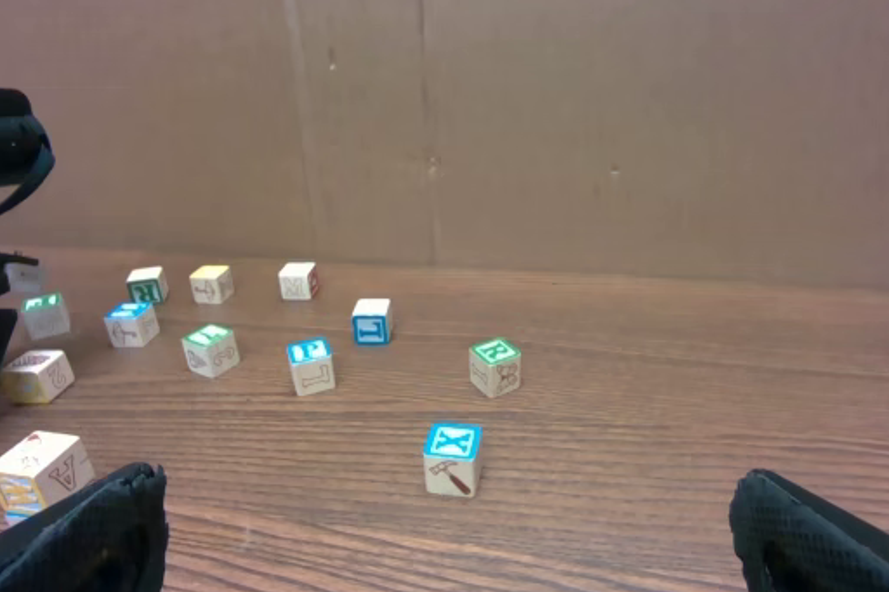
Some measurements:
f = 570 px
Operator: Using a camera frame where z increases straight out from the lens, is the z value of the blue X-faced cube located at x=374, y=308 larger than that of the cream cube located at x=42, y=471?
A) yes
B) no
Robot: A
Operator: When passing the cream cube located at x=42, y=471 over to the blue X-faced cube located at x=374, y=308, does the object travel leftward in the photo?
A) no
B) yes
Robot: A
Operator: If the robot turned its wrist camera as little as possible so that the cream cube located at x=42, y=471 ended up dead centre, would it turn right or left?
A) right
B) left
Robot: B
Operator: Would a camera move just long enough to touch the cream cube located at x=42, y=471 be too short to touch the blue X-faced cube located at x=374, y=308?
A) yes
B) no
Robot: A
